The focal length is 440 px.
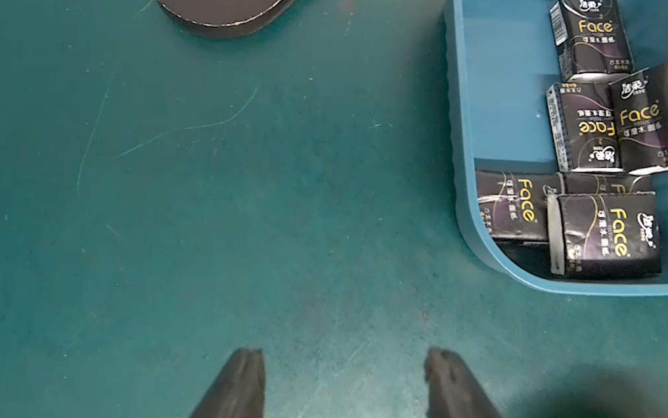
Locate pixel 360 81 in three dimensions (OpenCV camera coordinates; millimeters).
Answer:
(20, -92, 324)

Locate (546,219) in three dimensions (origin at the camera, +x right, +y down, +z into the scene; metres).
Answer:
(0.138, 0.005, 0.286)

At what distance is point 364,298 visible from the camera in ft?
0.993

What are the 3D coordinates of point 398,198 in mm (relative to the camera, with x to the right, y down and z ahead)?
(46, -9, 312)

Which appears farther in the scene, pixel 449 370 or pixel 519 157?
pixel 519 157

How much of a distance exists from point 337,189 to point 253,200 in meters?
0.059

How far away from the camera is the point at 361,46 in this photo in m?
0.328

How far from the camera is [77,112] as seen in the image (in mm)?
315

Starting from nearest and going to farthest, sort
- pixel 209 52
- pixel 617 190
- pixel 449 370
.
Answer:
pixel 449 370 → pixel 617 190 → pixel 209 52

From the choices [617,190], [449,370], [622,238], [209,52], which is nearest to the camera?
[449,370]

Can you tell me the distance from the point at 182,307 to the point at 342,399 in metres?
0.114

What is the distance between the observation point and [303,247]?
30.6 cm

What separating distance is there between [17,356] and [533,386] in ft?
1.052

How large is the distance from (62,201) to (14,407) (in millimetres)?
115

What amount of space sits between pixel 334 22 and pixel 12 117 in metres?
0.241

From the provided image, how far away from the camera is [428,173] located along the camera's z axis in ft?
1.035

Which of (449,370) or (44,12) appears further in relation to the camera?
(44,12)

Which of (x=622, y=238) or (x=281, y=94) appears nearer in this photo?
(x=622, y=238)

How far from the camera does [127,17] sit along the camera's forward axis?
12.83 inches

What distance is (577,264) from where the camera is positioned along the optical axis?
271 mm

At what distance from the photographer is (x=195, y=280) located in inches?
11.87

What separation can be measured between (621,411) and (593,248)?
10.4cm

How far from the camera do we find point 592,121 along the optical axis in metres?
0.300
